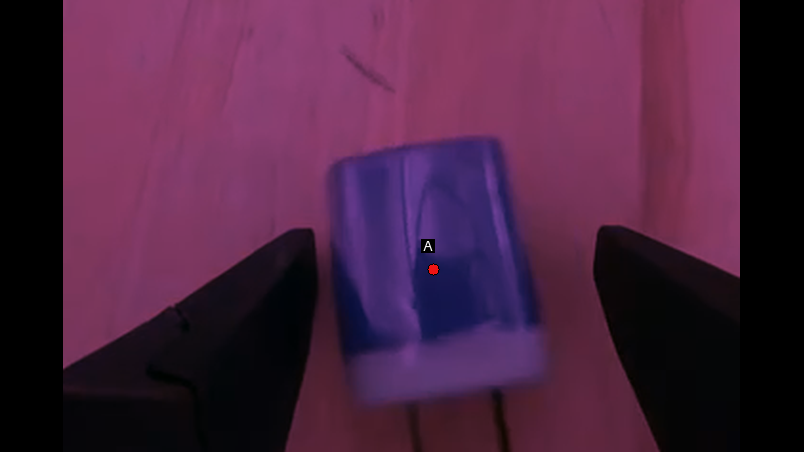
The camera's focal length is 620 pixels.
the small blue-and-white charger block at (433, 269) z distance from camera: 9cm.
